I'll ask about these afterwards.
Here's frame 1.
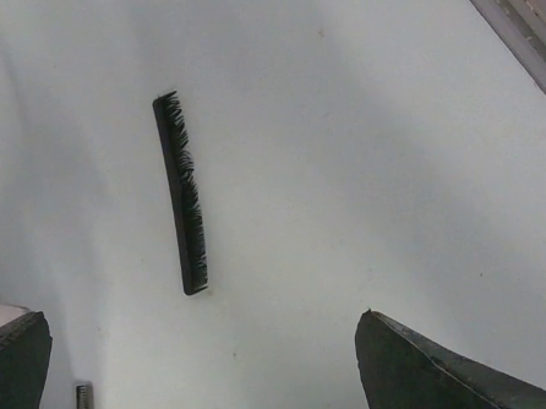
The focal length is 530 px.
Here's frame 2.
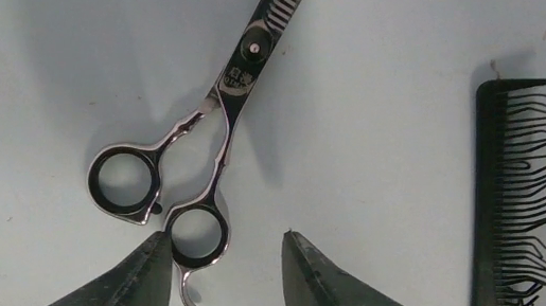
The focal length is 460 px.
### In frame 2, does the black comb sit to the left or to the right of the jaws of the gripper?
Right

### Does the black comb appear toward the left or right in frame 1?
Left

